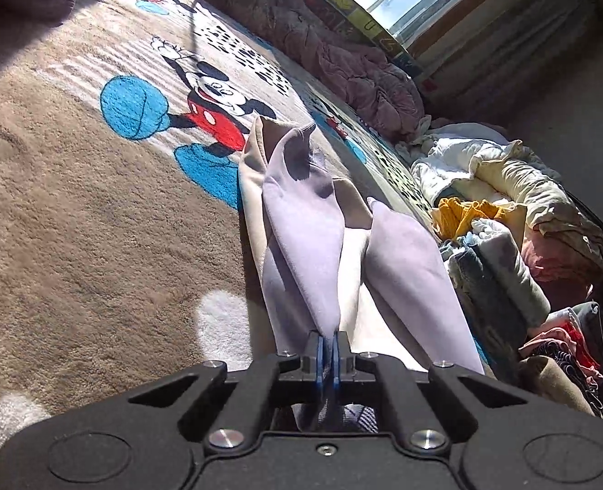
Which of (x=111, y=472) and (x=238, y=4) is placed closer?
(x=111, y=472)

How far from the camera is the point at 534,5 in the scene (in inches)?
49.41

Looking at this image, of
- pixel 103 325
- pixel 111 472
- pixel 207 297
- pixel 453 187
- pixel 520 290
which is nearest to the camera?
pixel 111 472

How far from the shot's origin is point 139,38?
15.61 inches

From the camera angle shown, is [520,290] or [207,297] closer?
[207,297]

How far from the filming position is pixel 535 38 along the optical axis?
4.560 feet

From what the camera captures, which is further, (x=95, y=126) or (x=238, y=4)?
(x=238, y=4)

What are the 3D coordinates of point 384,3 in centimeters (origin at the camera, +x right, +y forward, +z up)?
(40.7, 144.4, 129.2)

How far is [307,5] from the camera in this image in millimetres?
1417

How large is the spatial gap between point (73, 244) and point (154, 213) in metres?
0.07

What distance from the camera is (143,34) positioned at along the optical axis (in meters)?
0.41

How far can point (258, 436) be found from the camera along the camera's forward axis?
0.197 ft

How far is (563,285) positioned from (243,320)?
95.1 centimetres

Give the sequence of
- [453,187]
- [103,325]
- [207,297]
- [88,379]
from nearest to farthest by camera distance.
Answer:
[88,379] → [103,325] → [207,297] → [453,187]

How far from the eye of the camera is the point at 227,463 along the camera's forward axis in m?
0.05

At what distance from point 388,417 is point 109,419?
63 mm

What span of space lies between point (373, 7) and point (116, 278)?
72.82 inches

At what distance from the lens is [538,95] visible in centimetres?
163.0

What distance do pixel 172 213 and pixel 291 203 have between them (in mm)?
89

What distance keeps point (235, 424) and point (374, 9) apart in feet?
6.32

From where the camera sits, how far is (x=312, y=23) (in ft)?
4.48

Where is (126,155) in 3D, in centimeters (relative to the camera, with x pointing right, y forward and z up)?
(-13.2, 22.6, 6.7)

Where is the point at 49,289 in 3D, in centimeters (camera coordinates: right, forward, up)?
(-12.2, 13.0, -1.9)
